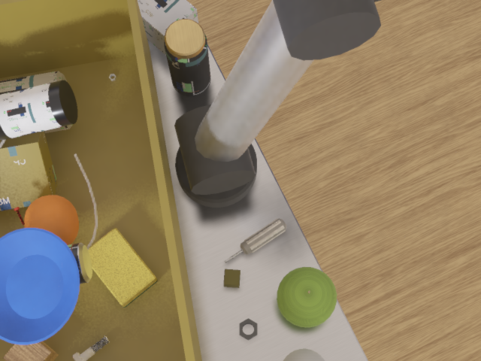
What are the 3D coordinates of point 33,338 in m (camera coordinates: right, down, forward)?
(-0.255, 0.195, 1.047)

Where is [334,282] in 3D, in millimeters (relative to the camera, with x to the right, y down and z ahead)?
(216, 235, 1960)

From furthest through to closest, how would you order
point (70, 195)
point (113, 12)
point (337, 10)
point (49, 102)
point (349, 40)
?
point (70, 195), point (113, 12), point (49, 102), point (349, 40), point (337, 10)

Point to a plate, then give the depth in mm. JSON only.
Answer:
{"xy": [35, 285], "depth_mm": 1079}

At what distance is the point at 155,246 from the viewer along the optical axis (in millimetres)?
1238

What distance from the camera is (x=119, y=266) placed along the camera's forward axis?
120.0 cm

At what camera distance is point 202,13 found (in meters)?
2.153

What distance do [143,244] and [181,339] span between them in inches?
5.87

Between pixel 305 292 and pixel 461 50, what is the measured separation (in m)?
1.182

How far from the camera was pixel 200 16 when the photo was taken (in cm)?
215.0

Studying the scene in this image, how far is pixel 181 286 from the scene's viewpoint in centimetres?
100.3

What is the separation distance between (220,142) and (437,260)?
1.041 metres

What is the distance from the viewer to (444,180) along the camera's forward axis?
6.649ft

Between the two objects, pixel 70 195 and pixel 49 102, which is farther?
pixel 70 195

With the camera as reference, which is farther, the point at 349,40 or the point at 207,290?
the point at 207,290

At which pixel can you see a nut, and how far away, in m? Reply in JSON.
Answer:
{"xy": [243, 324], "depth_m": 1.195}

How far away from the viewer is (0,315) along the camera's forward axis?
3.527 feet

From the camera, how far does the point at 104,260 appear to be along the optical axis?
47.33 inches

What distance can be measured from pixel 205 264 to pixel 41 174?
10.47 inches
